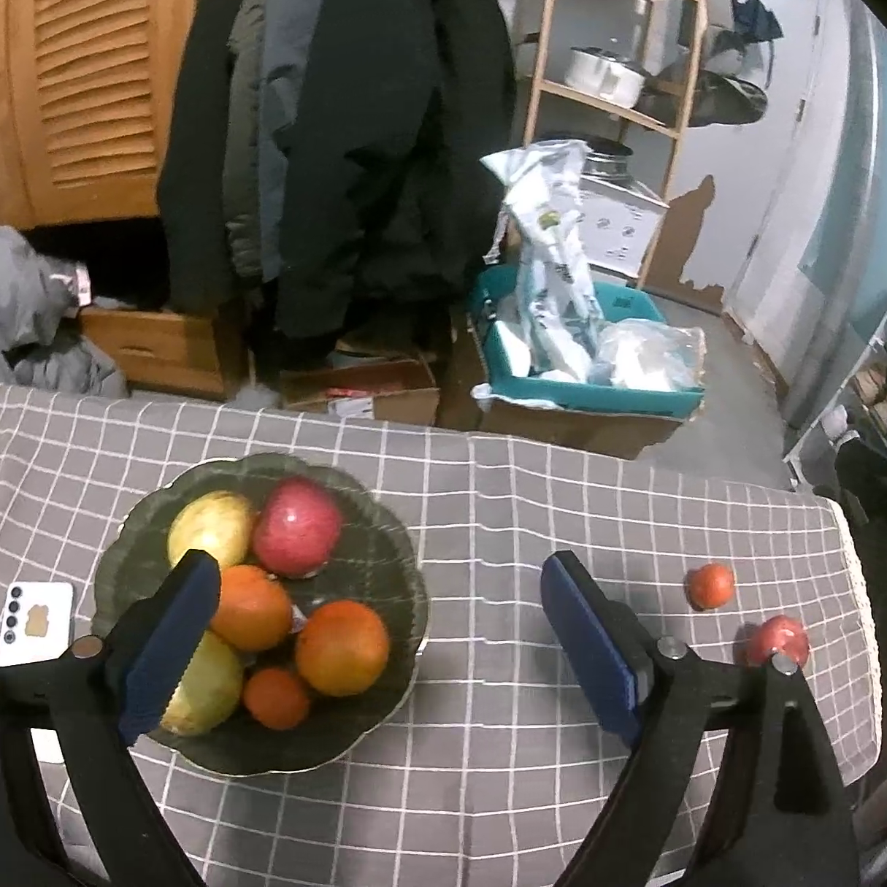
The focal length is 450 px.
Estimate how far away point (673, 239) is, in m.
1.358
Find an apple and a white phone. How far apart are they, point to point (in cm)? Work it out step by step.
Apple: pixel (298, 529), depth ≈ 29.5 cm
White phone: pixel (38, 608), depth ≈ 27.3 cm
Gap in the image plane ≈ 24.5 cm
Depth gap = 29.5 − 27.3 = 2.2 cm
Straight-line distance = √(gap in the image plane² + depth gap²) = √(24.5² + 2.2²) = 24.6 cm
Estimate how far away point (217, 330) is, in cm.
78.1
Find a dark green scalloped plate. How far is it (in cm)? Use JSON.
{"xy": [371, 569], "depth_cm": 33.0}
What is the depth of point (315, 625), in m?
0.260
